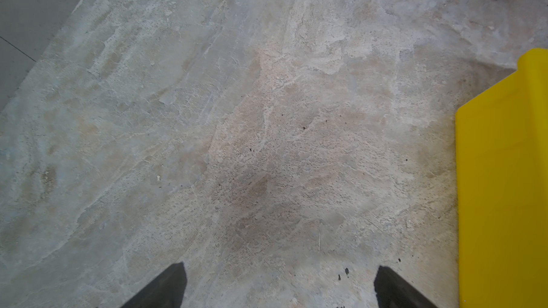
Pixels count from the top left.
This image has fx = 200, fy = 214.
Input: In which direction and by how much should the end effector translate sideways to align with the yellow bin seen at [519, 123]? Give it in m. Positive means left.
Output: -0.175
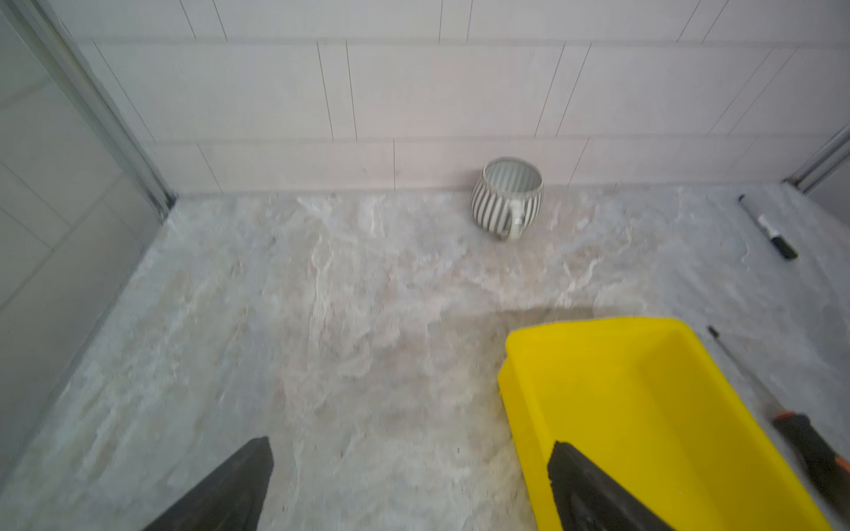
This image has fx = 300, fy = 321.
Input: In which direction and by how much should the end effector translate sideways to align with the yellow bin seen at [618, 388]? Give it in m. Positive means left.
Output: -0.208
